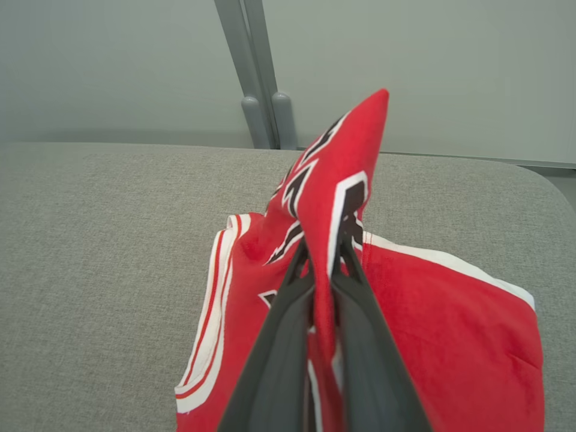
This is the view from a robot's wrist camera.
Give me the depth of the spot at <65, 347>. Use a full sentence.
From where the picture was taken, the spot at <65, 347> is about 258 mm away.
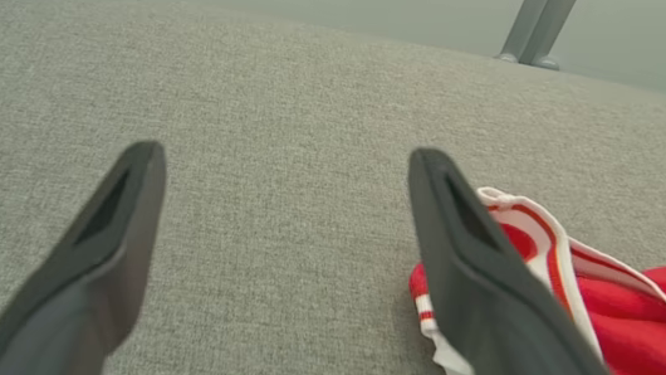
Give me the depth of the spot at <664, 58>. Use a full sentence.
From where the picture was taken, the spot at <664, 58> is about 819 mm away.
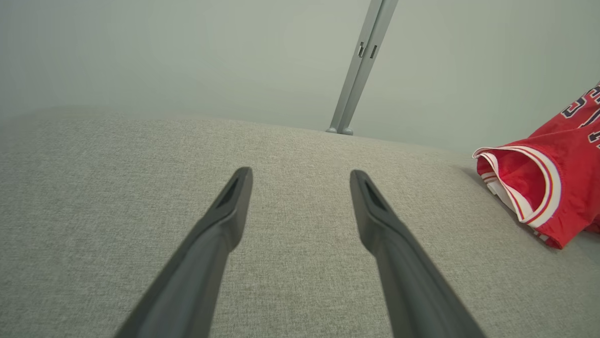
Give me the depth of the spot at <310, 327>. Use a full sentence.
From where the picture was taken, the spot at <310, 327> is about 175 mm away.
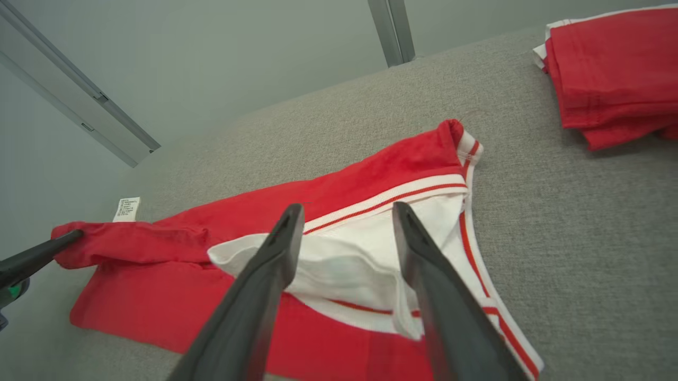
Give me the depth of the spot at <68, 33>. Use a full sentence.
From where the picture was taken, the spot at <68, 33> is about 667 mm away.
